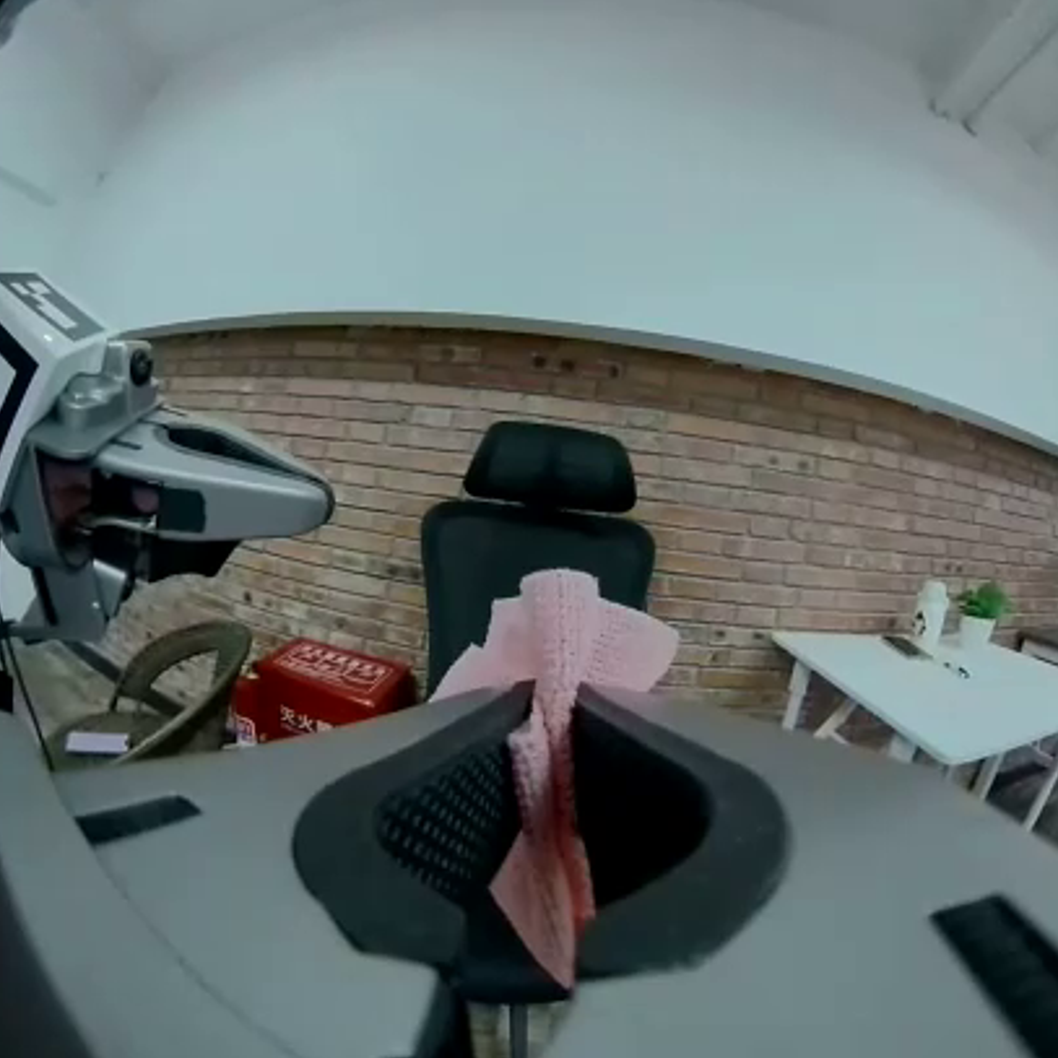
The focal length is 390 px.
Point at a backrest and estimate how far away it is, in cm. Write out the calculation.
Position in the image: (534, 482)
Edges: (425, 573), (635, 489)
Apparent size = sqrt((635 - 425)**2 + (573 - 489)**2) = 226 px
True size ~ 52.0 cm
Distance = focal length * true size / apparent size = 390 * 52.0 / 226 = 89.7 cm
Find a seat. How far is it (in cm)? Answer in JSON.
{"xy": [222, 643], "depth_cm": 69.8}
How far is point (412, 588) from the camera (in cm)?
104.4
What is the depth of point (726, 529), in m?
1.036
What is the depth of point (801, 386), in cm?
105.9
